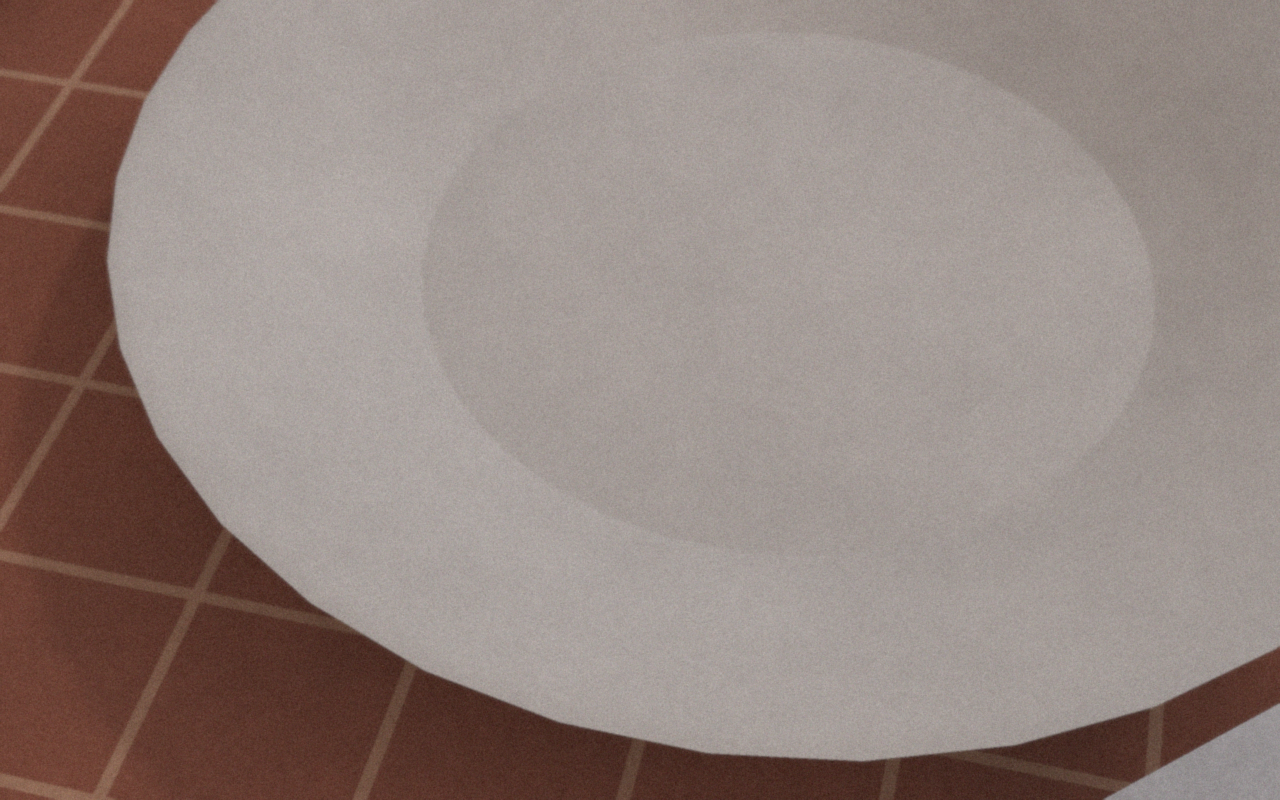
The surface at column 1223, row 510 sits 0.24 m from the camera.
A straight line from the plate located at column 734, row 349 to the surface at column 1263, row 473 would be 0.08 m long.
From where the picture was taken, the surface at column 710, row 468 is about 0.26 m away.
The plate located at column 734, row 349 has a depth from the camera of 0.27 m.
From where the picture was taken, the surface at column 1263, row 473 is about 0.24 m away.
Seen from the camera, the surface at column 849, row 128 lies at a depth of 0.30 m.
